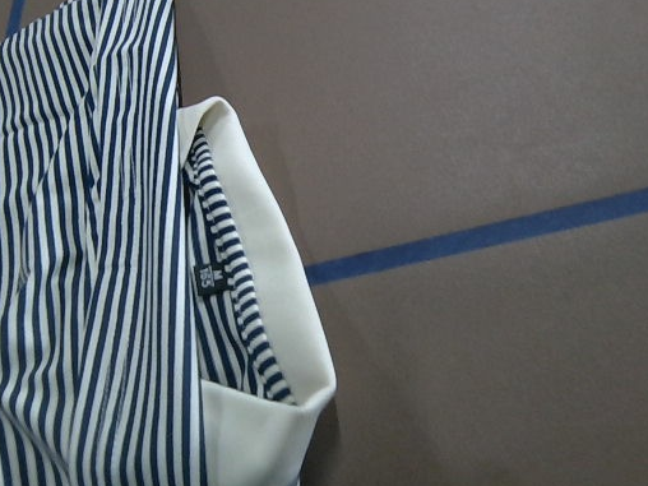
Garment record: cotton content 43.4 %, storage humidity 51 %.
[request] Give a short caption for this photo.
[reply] A navy and white striped garment with a cream band lies on a brown surface.
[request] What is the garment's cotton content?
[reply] 43.4 %
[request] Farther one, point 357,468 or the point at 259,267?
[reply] the point at 259,267
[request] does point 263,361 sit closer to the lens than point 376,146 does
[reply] yes
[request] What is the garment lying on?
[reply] It is lying on a flat brownish-grey surface with blue lines across it.
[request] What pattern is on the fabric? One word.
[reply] Stripes
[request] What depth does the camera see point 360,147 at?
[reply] 27.2 cm
